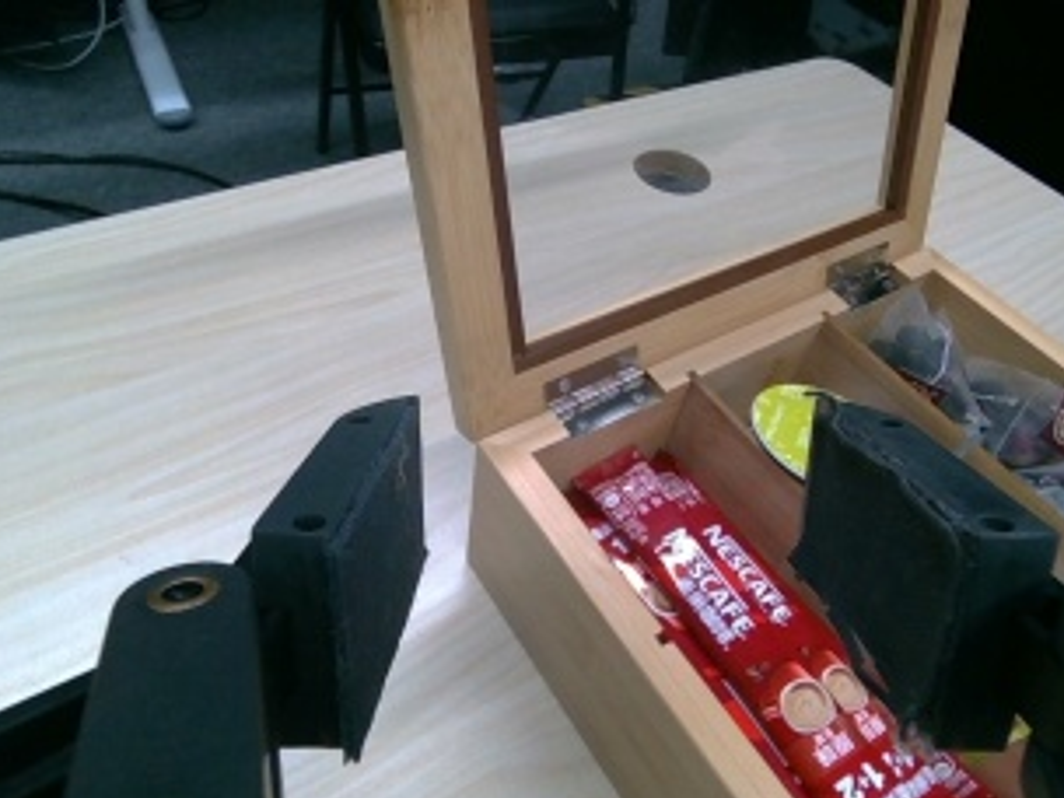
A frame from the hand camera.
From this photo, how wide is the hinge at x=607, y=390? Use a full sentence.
Measured across, the hinge at x=607, y=390 comes to 20 millimeters.
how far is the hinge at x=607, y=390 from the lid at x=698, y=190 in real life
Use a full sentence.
A straight line from the lid at x=698, y=190 to the hinge at x=607, y=390 would be 76 millimeters long.
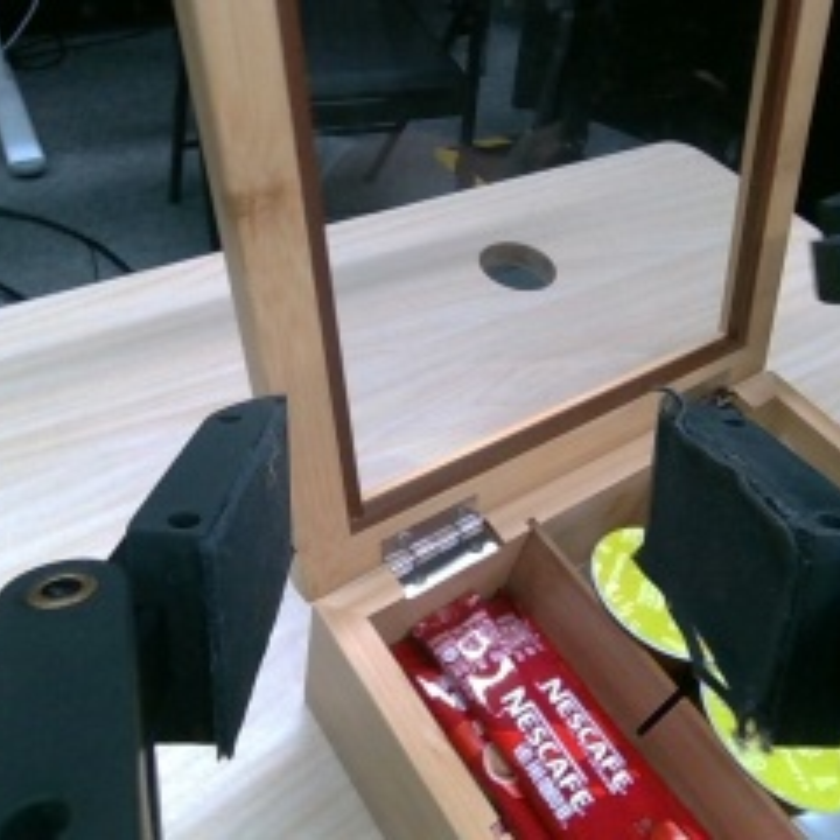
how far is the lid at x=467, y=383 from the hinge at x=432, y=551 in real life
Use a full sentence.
A straight line from the hinge at x=432, y=551 to the lid at x=467, y=383 would be 56 millimeters long.
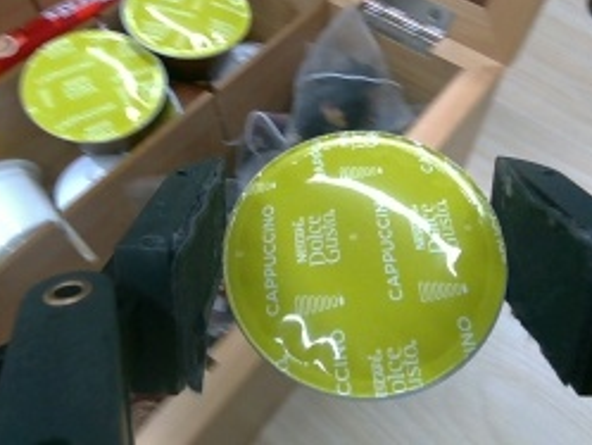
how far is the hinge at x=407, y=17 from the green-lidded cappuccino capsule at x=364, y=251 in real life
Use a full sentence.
A straight line from the green-lidded cappuccino capsule at x=364, y=251 to the hinge at x=407, y=17 would be 156 millimeters long.
